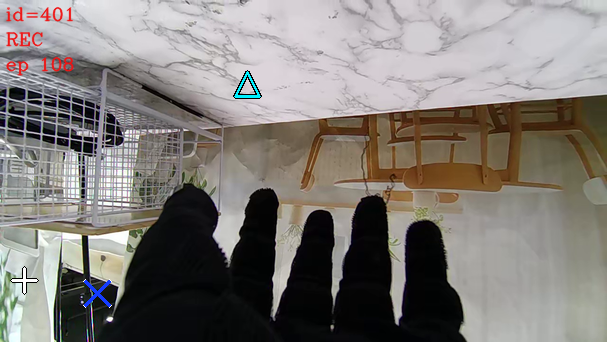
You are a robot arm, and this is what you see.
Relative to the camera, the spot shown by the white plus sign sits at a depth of 140.6 cm.
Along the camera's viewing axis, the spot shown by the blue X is 287.3 cm out.
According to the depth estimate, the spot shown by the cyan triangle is 31.9 cm from the camera.
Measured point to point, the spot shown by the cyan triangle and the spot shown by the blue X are 362.9 cm apart.
